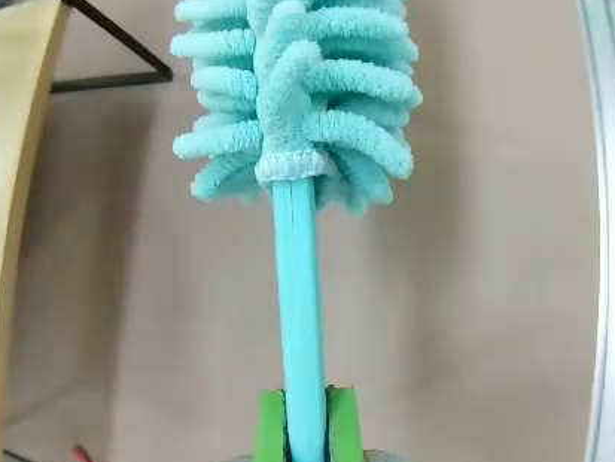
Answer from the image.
Camera distance of the spot at (362, 358)? Roughly is fine.
Answer: 398 mm
Is the spot at (448, 164) out past 580 mm from the camera?
Answer: nope
What is the distance between the camera and the spot at (517, 204)? Roughly is fine.
Answer: 386 mm
